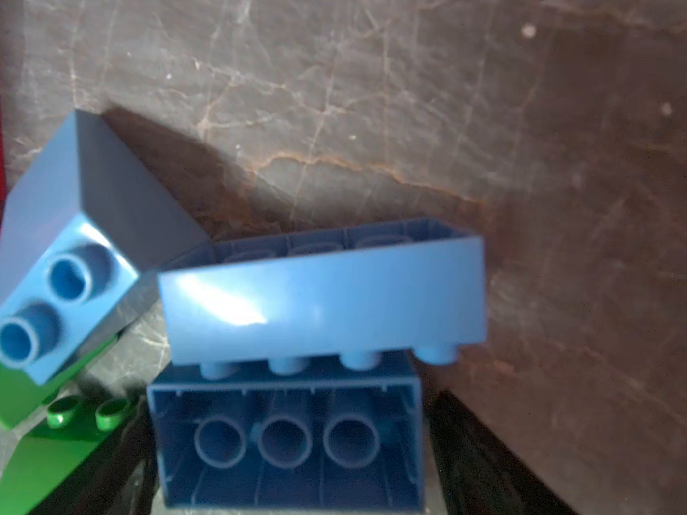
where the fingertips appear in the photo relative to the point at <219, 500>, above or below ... above
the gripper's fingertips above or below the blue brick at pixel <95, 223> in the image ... below
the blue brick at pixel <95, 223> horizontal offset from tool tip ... left: 0.035 meters
